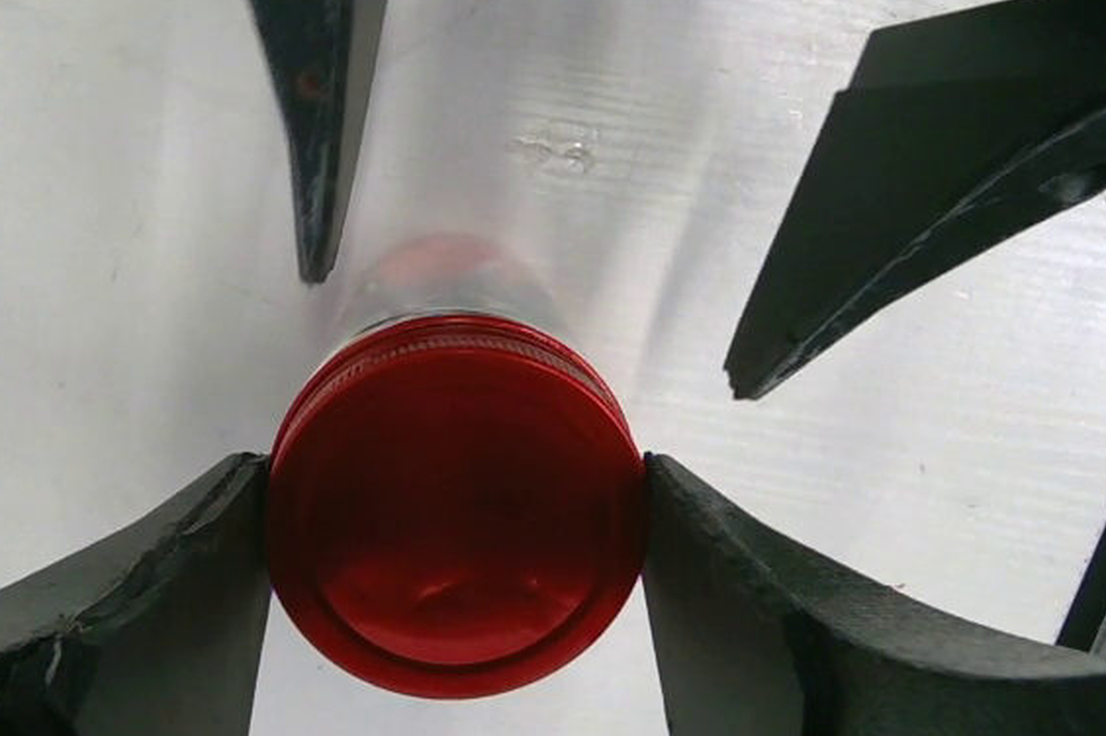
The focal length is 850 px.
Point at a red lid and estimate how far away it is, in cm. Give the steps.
Position in the image: (455, 490)
Opposite edges: (456, 316), (456, 697)
Apparent size = 697 − 316 = 381 px
Actual size ≈ 6.3 cm
Depth = focal length × actual size / apparent size = 850 × 6.3 / 381 = 14.1 cm
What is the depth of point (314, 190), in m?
0.148
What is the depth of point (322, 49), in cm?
12.3
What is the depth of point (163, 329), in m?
0.256
